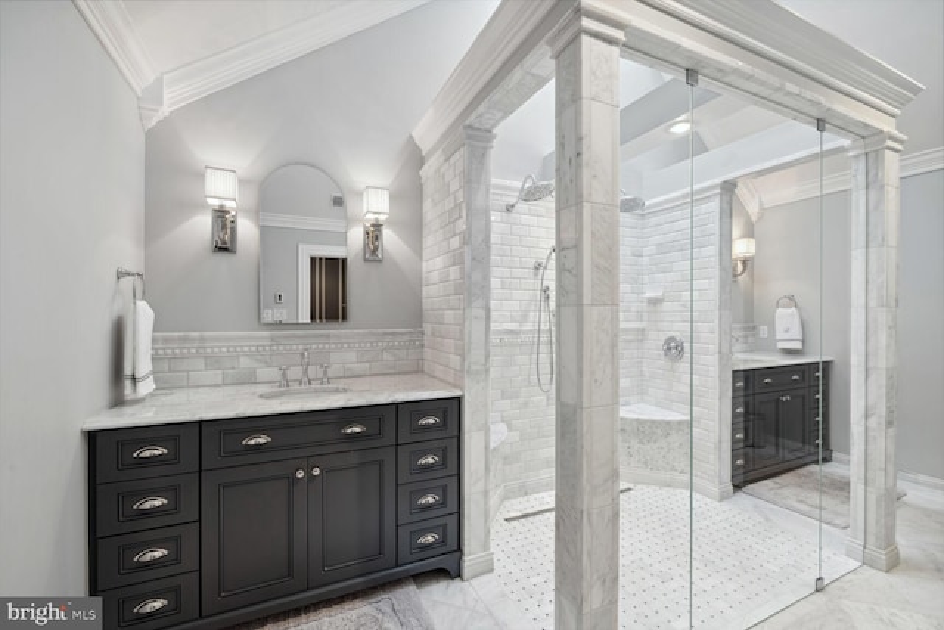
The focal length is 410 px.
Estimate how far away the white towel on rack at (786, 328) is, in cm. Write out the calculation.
Edges: (788, 307), (788, 350)
Real size ≈ 24.5 cm
Size in the image = 350 − 307 = 43 px
Depth = focal length × real size / size in the image = 410 × 24.5 / 43 = 233.6 cm
